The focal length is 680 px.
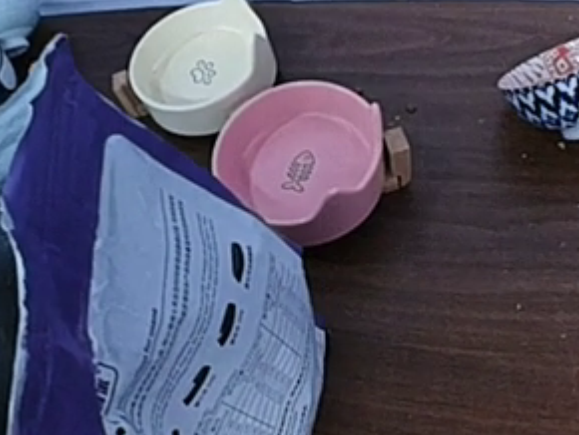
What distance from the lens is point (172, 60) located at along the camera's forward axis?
0.602 metres

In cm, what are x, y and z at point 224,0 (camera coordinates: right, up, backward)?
(-5.5, 19.3, -58.3)

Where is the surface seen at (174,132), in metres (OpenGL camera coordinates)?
(-0.100, 0.074, -0.583)

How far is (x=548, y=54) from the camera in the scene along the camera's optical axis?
20.63 inches

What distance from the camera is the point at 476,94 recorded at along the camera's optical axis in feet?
1.789

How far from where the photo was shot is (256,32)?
0.532 m

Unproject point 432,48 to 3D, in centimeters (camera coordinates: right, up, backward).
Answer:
(12.9, 14.6, -58.1)

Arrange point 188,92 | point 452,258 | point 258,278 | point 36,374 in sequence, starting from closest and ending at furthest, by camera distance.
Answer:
point 36,374 → point 258,278 → point 452,258 → point 188,92

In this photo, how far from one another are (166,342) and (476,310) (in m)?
0.278

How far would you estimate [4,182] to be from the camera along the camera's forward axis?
0.189m

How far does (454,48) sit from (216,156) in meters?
0.236

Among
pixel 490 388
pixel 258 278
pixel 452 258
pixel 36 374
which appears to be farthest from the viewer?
pixel 452 258

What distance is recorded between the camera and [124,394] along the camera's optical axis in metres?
0.216

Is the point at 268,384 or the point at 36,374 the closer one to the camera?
the point at 36,374

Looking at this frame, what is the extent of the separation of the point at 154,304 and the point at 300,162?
301mm

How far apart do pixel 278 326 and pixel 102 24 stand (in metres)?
0.521

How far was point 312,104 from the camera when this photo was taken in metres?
0.530

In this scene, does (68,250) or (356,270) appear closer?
(68,250)

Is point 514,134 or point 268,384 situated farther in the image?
point 514,134

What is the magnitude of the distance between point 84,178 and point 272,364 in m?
0.140

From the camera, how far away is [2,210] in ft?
0.559

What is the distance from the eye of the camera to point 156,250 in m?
0.242

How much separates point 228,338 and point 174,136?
1.160 ft
